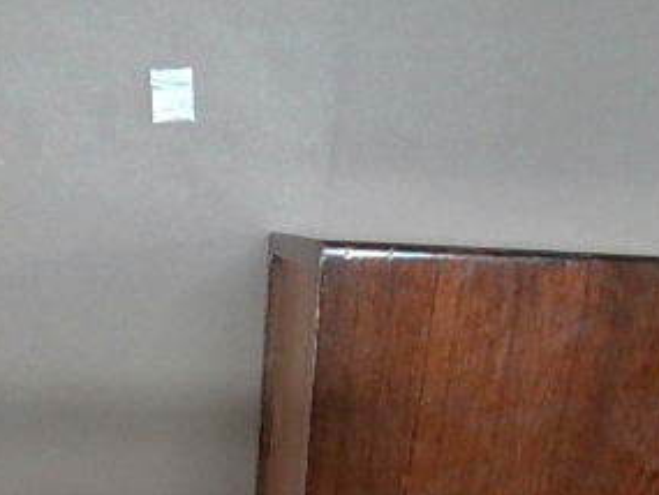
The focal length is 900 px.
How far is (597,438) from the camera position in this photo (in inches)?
13.46

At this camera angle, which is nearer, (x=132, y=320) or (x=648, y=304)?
(x=648, y=304)

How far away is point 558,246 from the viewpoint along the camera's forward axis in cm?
55.8

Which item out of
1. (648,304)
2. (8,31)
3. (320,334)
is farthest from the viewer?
(8,31)

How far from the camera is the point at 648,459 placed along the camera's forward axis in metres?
0.346

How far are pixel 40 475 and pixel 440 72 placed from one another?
0.331 metres

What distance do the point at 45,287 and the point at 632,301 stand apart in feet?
1.046

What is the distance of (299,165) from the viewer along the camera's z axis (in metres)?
0.532

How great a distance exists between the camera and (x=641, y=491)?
34.6 cm

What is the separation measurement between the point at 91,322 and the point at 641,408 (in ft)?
0.997

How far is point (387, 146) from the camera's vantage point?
54.0 centimetres

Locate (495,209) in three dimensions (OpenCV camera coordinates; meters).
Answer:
(0.094, -0.020, 0.552)

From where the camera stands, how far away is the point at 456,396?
0.332 metres

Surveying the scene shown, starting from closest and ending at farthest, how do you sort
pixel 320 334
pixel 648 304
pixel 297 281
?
1. pixel 320 334
2. pixel 648 304
3. pixel 297 281

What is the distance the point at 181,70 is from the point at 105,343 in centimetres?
16.2

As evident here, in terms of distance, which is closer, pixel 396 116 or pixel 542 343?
pixel 542 343

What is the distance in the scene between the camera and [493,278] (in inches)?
13.12

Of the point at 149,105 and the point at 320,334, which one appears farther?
the point at 149,105

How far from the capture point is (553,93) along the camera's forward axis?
21.85 inches

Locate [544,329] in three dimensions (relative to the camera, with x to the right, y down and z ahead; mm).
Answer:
(76, 31, 337)

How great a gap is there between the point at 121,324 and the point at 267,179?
11.9cm

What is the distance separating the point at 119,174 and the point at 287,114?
0.102 m

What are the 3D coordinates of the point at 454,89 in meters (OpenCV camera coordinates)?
(0.068, -0.088, 0.546)
